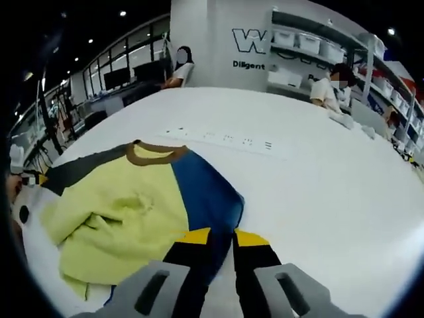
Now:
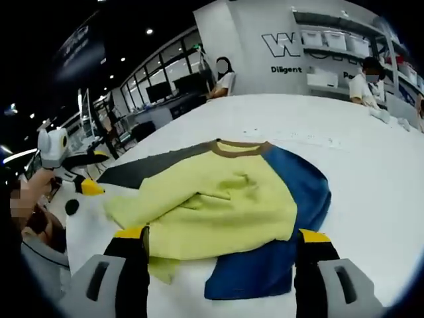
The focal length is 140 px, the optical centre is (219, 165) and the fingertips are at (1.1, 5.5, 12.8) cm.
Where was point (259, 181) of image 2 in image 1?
[157, 199]
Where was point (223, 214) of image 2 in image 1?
[110, 242]
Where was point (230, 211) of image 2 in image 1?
[116, 238]
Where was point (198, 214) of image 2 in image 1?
[92, 239]
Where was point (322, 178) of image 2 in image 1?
[236, 201]
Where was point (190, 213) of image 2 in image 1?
[88, 235]
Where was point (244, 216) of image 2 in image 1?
[128, 246]
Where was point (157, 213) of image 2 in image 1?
[67, 231]
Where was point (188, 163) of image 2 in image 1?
[102, 171]
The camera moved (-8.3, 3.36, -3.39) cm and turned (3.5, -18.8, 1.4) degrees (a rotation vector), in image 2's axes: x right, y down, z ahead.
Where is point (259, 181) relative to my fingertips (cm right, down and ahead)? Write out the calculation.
Match in image 1: (157, 199)
Lens distortion: too large to triangulate
Depth ~ 19.4 cm
Right of the camera = (x - centre x) * depth / focal length = (259 - 219) * 19.4 / 140 = 5.5 cm
Down from the camera = (y - centre y) * depth / focal length = (181 - 165) * 19.4 / 140 = 2.2 cm
From the fingertips = (right, down, depth) - fingertips = (5.5, 2.2, 19.4) - (1.1, 5.5, 12.8) = (4.4, -3.3, 6.6) cm
Between the fingers? no
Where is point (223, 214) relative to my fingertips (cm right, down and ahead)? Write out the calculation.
Match in image 1: (110, 242)
Lens distortion: too large to triangulate
Depth ~ 15.7 cm
Right of the camera ~ 0.4 cm
Down from the camera ~ 5.8 cm
From the fingertips = (right, down, depth) - fingertips = (0.4, 5.8, 15.7) - (1.1, 5.5, 12.8) = (-0.7, 0.3, 2.9) cm
Between the fingers? no
